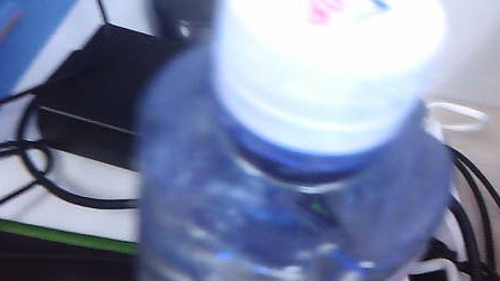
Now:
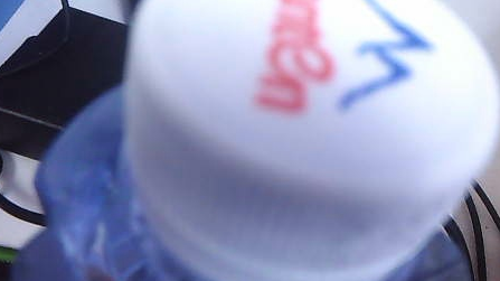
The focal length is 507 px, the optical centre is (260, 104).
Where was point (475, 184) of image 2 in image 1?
[482, 176]
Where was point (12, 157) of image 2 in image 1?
[61, 155]
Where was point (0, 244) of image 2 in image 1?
[56, 228]
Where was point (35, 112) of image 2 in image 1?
[82, 113]
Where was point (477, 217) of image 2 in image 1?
[485, 209]
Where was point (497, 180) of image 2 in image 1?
out of view
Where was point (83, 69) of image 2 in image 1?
[121, 76]
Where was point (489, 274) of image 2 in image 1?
[497, 259]
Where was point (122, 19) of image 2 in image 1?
[153, 32]
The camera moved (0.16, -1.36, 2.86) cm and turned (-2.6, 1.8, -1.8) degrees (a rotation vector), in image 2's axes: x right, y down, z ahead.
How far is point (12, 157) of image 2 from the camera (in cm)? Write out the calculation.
Match in image 1: (61, 155)
Lens distortion: small
Corrected for the turn = (61, 155) rotated by (2.6, -1.8, 1.8) degrees = (42, 126)
Disparity in y = 126 − 157 = -31 px
Pixels from centre = 126 − 104 = 22 px
Depth = (focal length × move down − pixels from centre × move ahead) / disparity = (507 × (-1.36) − 22 × 2.86) / (-31) = (-689.52 − 62.92) / (-31) = -752.44 / (-31) = 24.3 cm
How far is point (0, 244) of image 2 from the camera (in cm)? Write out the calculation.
Match in image 1: (56, 228)
Lens distortion: small
Corrected for the turn = (56, 228) rotated by (2.6, -1.8, 1.8) degrees = (36, 199)
Disparity in y = 199 − 244 = -45 px
Pixels from centre = 199 − 104 = 95 px
Depth = (focal length × move down − pixels from centre × move ahead) / disparity = (507 × (-1.36) − 95 × 2.86) / (-45) = (-689.52 − 271.7) / (-45) = -961.22 / (-45) = 21.4 cm
